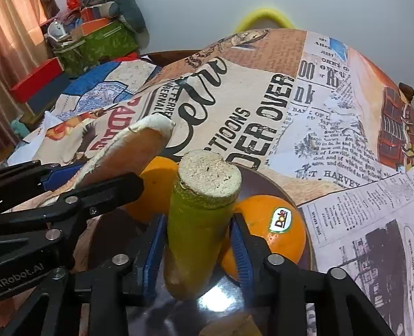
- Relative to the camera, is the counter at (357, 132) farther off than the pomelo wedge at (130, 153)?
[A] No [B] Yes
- [B]
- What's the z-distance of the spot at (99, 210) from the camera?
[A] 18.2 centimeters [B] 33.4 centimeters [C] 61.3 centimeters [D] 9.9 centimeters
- [D]
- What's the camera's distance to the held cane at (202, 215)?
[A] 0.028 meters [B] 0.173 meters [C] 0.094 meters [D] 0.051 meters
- [C]
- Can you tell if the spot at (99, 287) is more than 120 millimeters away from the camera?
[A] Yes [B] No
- [B]
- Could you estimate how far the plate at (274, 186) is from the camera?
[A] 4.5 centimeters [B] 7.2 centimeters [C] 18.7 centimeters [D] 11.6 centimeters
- [C]
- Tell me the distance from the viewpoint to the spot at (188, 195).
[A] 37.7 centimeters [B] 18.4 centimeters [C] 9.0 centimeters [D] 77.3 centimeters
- [C]
